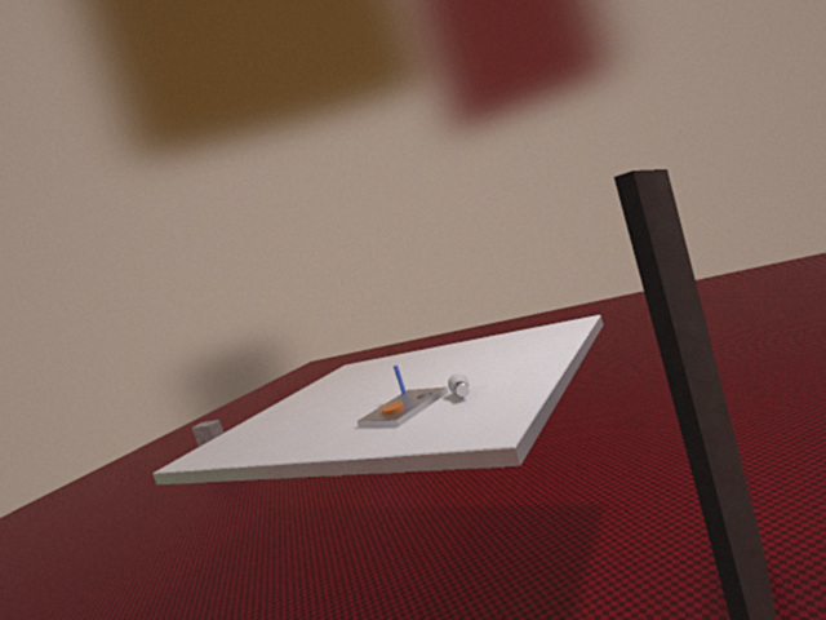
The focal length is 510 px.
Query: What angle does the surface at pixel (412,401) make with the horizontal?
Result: 2°.
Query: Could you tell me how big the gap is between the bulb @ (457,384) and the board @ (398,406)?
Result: 0.02 m.
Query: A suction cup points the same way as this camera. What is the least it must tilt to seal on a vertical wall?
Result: 6°.
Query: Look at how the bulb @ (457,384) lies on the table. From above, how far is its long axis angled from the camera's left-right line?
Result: 86°.
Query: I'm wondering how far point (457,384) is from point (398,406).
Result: 0.12 m.
